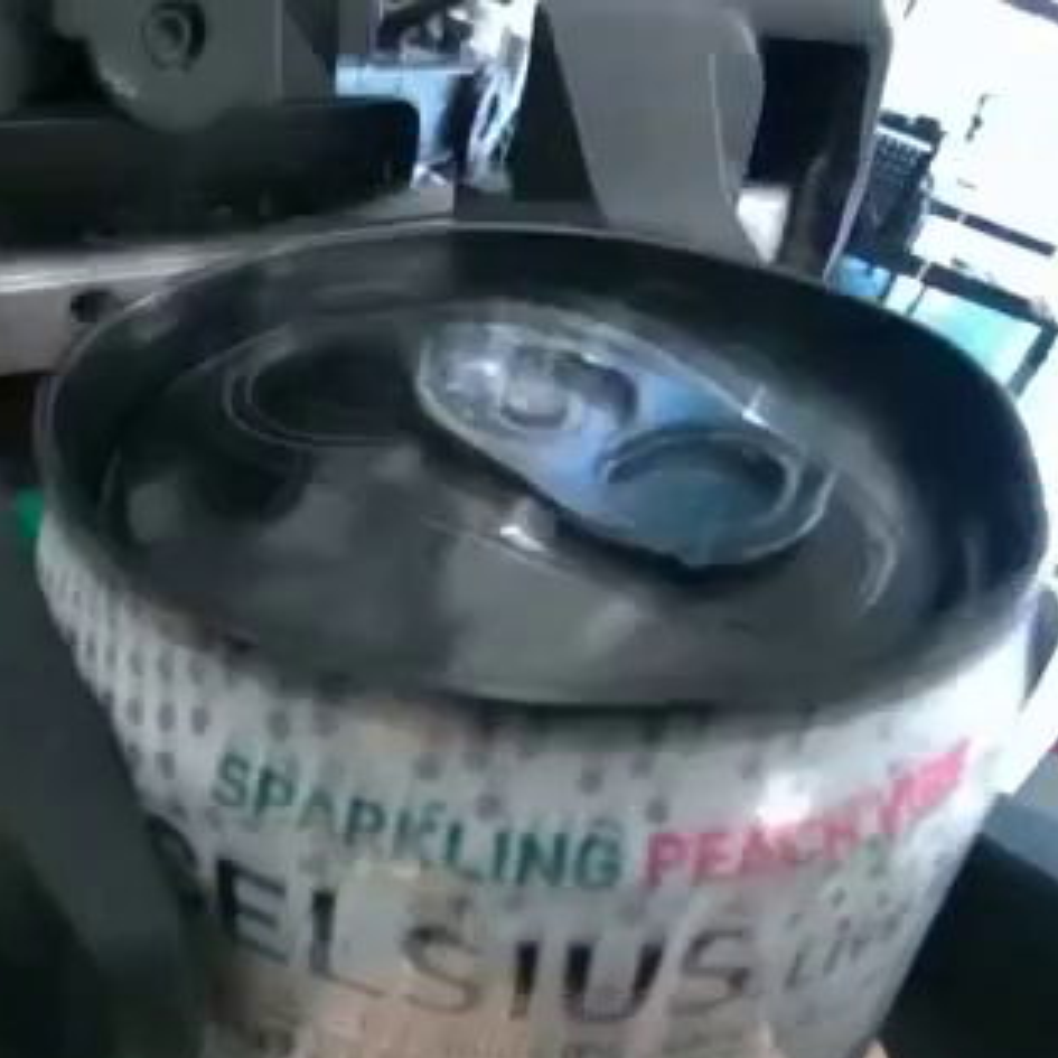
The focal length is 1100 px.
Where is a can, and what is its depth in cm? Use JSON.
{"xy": [542, 539], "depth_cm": 6.7}
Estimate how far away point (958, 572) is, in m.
0.062
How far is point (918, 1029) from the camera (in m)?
0.086
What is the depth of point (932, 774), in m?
0.059
